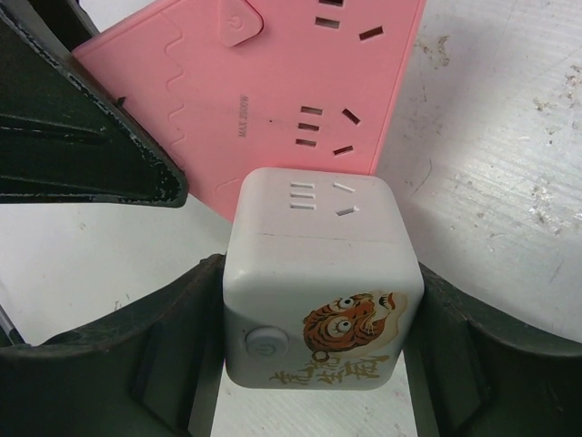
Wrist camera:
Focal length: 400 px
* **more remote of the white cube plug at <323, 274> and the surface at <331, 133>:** surface at <331, 133>
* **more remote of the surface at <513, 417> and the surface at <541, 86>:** surface at <541, 86>
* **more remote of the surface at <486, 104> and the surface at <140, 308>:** surface at <486, 104>
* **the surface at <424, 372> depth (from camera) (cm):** 10.7
